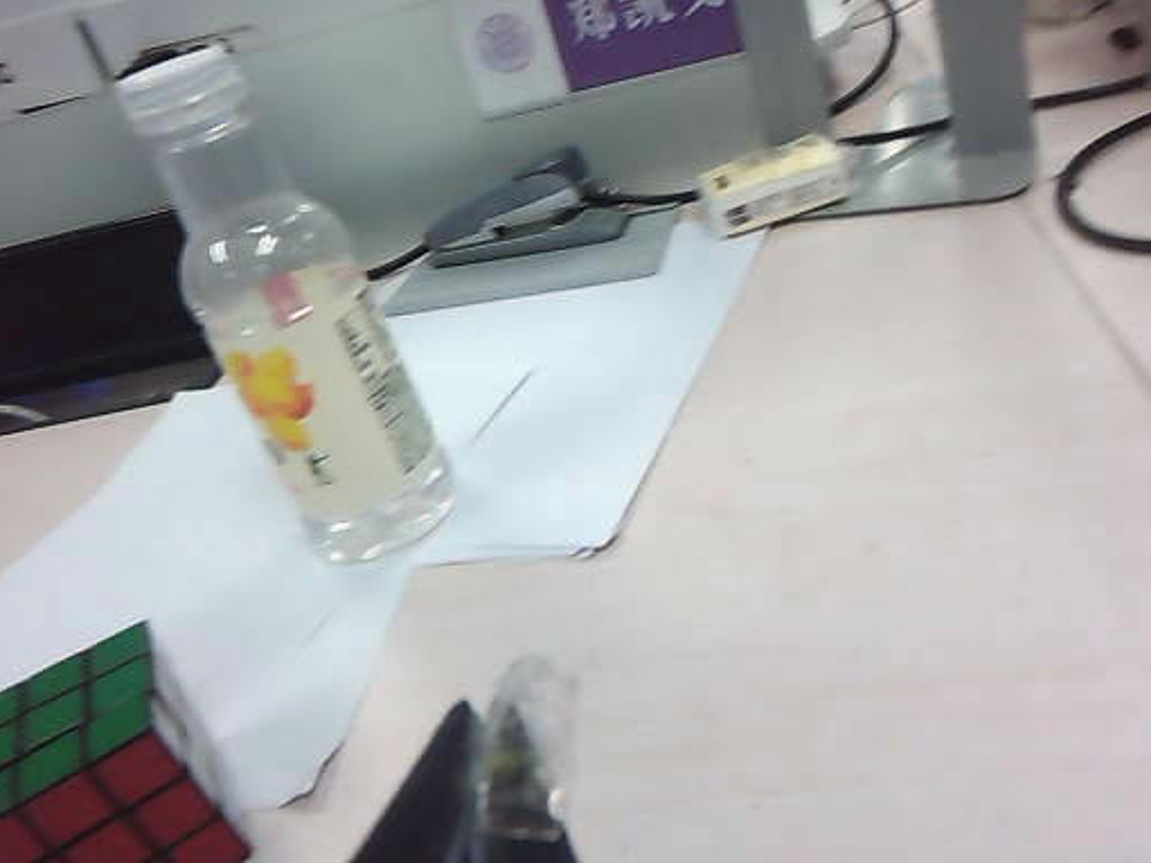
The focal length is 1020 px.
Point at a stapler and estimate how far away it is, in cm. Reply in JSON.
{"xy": [543, 210], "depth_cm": 64.8}
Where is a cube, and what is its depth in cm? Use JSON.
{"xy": [82, 767], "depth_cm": 27.2}
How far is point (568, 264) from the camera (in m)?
0.622
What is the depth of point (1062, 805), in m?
0.247
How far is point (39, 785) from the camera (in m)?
0.269
